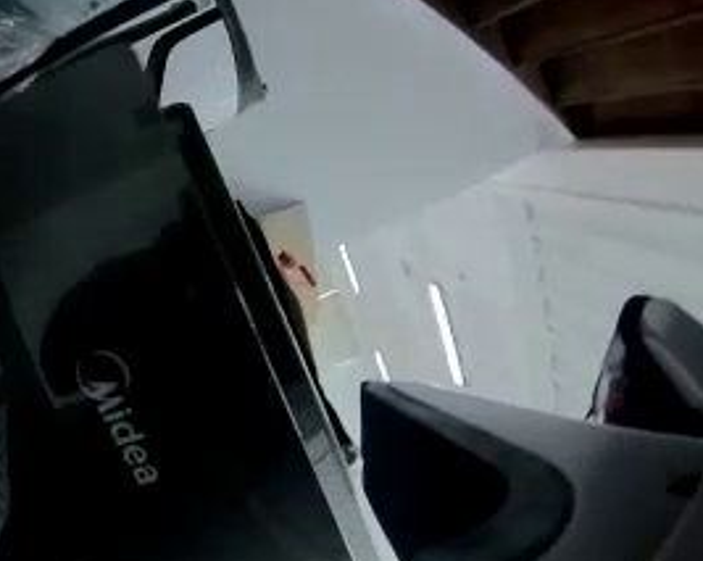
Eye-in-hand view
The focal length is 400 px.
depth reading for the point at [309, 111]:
148 centimetres
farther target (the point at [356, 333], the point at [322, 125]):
the point at [356, 333]
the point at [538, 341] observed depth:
295 centimetres
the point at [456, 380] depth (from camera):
437 centimetres
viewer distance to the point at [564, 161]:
185 centimetres
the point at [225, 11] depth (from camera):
86 centimetres
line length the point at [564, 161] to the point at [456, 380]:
294 centimetres
